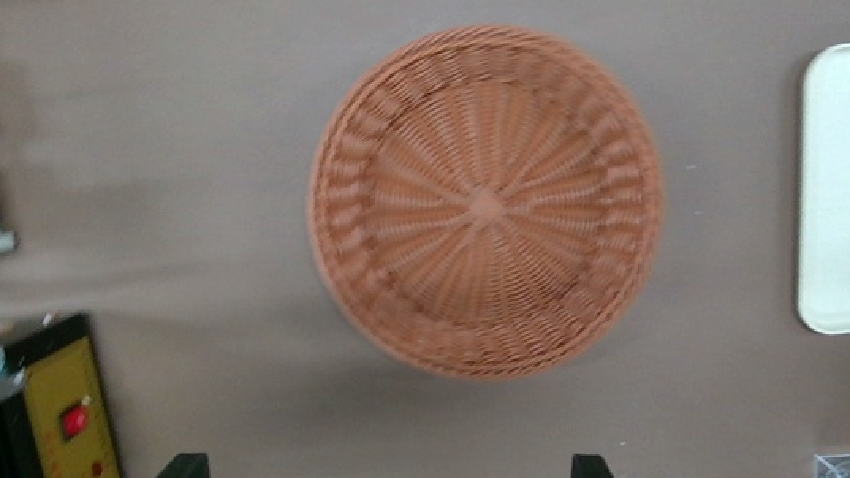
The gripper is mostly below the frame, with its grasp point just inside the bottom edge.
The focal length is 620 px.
How far across, left or right, is the basket at (488,179) from the jaws? Round it. Tell me briefly.
It comes to 0.06 m right.
In the gripper's own coordinates, how far up or down is the basket at (488,179) from its approach axis? Round it. Tell me briefly.
That's 0.07 m up, gripper frame.
the depth at the basket at (488,179)? Round it. Tell me briefly.
I'd say 0.55 m.
